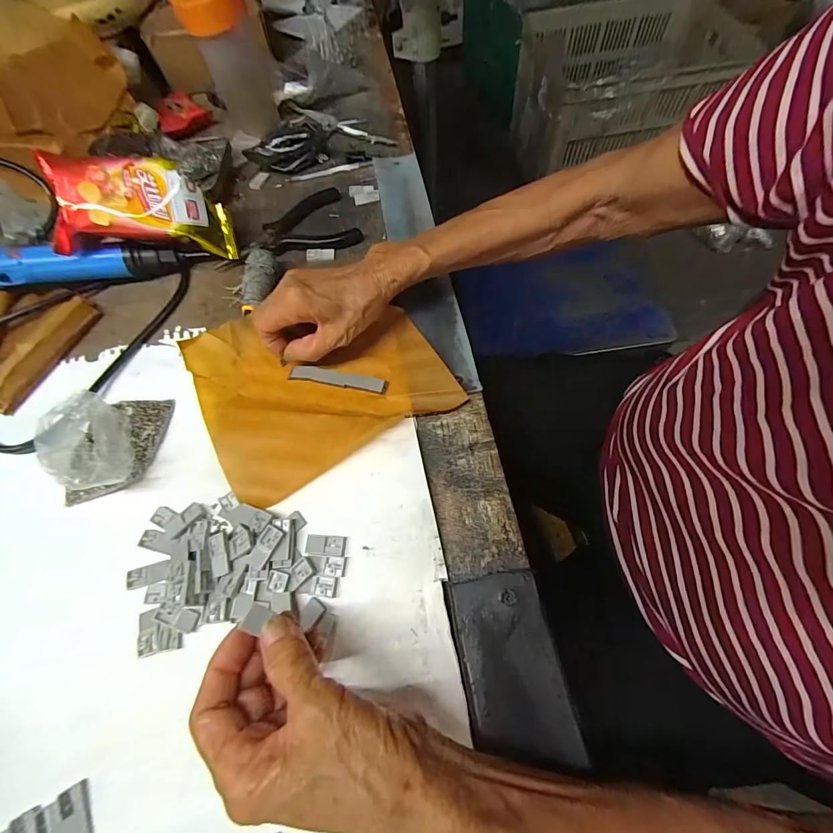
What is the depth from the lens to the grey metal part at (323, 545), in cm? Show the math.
Edge pixels: (305, 545), (345, 547)
Real span across the line of sight ≈ 2.9 cm
Apparent span = √((345 − 305)² + (547 − 545)²) = 40 px
Focal length ≈ 390 px
Depth = focal length × real span / apparent span = 390 × 2.9 / 40 = 28.3 cm
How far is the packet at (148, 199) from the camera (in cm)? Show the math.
Edge pixels: (34, 153), (237, 258)
Real span across the line of sight ≈ 21.4 cm
Apparent span = √((237 − 34)² + (258 − 153)²) = 229 px
Depth = focal length × real span / apparent span = 390 × 21.4 / 229 = 36.4 cm
